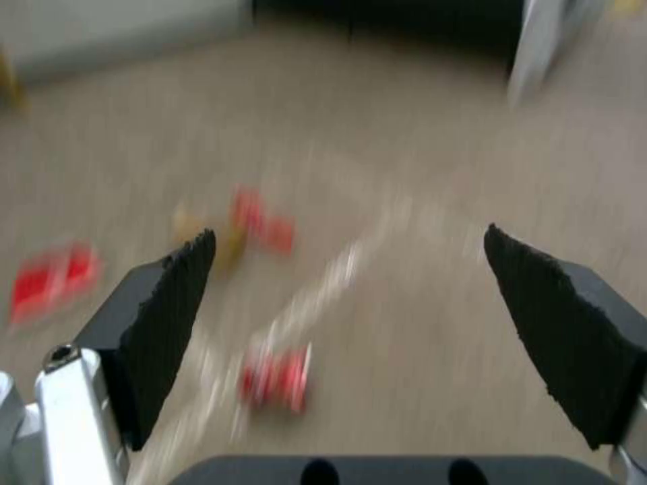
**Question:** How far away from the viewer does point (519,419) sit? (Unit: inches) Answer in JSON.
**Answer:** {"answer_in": 19.5}

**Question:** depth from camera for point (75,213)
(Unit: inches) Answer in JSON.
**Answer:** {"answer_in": 33.6}

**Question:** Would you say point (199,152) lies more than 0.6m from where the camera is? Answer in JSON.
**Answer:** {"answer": true}

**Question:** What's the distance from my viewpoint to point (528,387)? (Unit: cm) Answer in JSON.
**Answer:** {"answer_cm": 52.3}

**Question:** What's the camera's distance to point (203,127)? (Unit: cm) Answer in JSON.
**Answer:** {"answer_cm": 108.2}

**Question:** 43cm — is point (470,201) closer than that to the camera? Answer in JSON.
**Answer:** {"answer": false}

